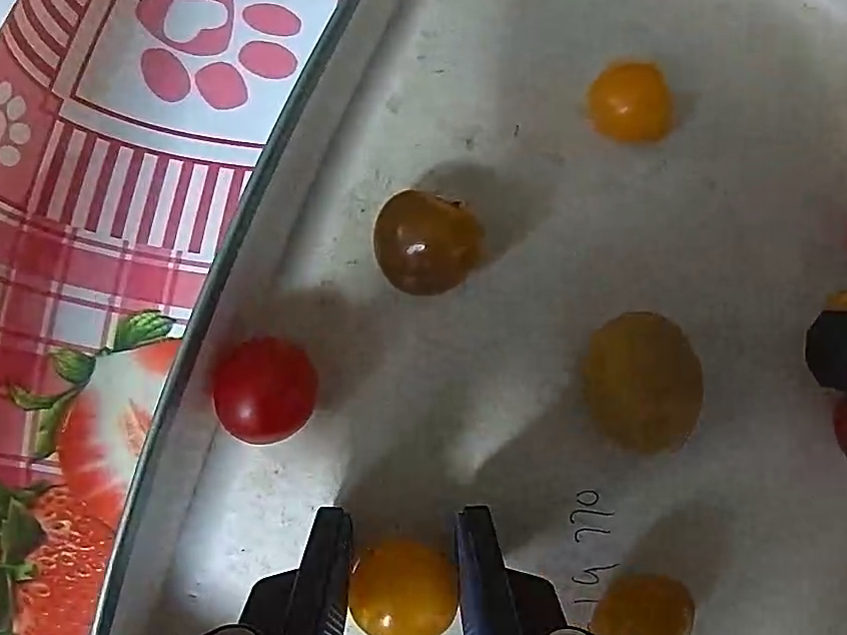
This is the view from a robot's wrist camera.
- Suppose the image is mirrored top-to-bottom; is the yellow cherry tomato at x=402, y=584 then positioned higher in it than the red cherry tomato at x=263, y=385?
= yes
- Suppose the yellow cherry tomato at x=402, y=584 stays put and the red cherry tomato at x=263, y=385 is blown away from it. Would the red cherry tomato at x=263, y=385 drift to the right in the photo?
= no
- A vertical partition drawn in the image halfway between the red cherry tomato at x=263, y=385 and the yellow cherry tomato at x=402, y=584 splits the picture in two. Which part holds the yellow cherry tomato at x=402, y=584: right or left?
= right
